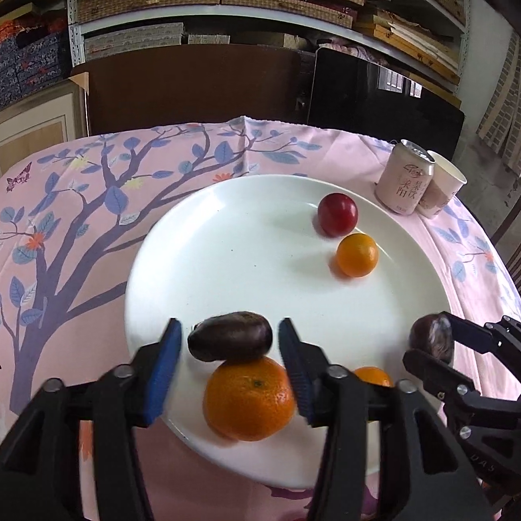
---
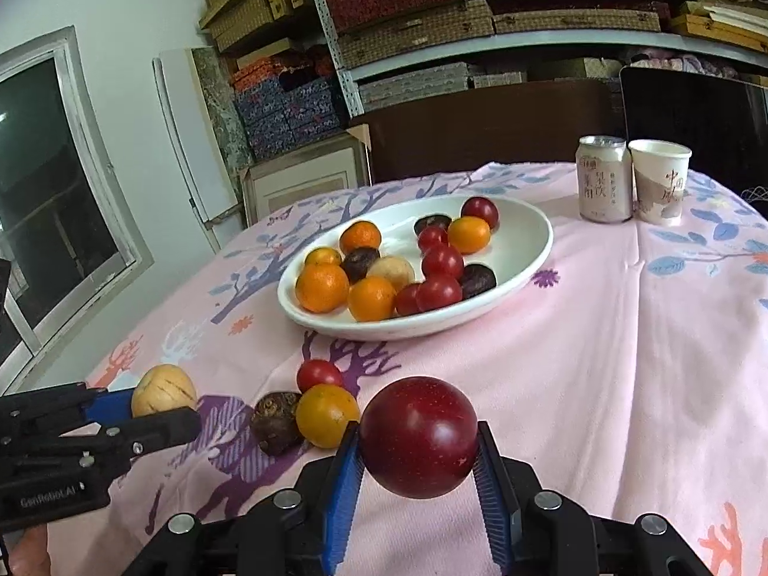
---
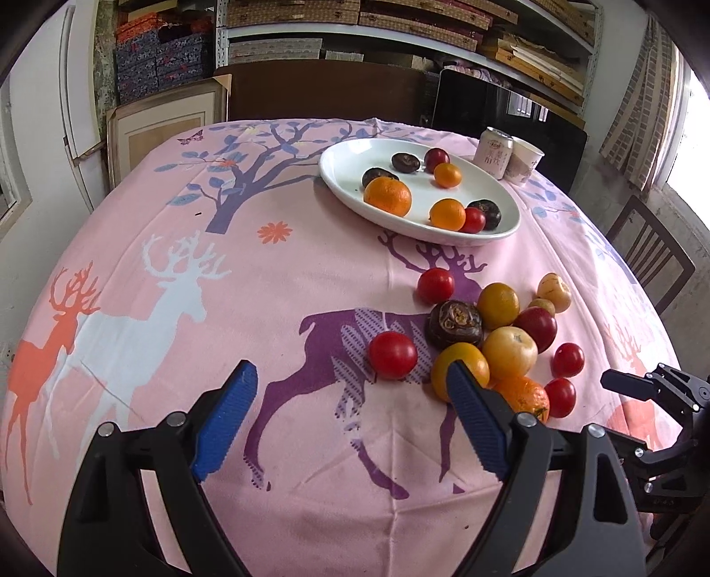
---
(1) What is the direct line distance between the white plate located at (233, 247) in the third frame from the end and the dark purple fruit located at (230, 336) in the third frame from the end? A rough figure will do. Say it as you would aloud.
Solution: eleven centimetres
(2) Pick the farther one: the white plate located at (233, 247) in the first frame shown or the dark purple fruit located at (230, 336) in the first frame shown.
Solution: the white plate
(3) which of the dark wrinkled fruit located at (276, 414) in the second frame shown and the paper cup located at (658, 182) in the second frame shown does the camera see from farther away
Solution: the paper cup
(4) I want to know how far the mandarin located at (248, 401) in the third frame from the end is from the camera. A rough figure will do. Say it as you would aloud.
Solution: ten centimetres
